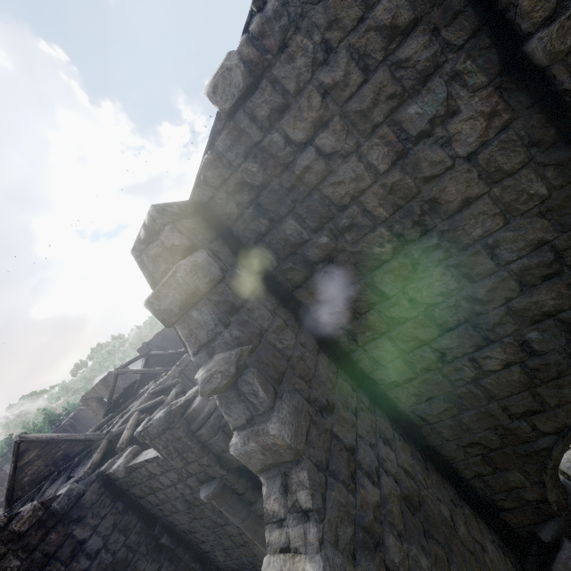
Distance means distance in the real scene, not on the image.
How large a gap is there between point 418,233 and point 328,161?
151 cm

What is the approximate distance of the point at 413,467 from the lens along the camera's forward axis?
14.9 feet

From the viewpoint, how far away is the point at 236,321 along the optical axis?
355 cm

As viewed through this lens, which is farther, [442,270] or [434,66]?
[442,270]

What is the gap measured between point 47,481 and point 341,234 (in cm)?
2341

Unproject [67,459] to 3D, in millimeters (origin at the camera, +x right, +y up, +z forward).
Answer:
(-13144, -10456, 17203)

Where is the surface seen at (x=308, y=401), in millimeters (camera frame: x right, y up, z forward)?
(290, -1472, 3637)

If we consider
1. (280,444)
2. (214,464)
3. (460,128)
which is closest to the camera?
(280,444)

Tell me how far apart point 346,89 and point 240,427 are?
4177 millimetres

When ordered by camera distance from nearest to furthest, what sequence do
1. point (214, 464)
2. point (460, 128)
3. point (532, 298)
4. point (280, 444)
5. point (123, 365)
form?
point (280, 444) → point (460, 128) → point (532, 298) → point (214, 464) → point (123, 365)

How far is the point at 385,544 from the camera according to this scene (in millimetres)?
3129

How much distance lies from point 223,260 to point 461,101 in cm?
343

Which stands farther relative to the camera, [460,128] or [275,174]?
[275,174]

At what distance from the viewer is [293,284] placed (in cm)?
453

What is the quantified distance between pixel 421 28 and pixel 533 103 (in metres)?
1.41

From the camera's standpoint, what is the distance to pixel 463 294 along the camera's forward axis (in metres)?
3.93

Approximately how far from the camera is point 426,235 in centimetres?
375

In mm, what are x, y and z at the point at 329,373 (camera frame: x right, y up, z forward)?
(682, -1356, 4406)

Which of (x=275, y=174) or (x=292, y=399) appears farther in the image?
(x=275, y=174)

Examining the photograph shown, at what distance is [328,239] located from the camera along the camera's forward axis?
411 centimetres

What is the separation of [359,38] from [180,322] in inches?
153

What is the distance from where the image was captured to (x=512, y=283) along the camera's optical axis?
12.2 feet

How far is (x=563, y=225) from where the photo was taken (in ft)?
10.9
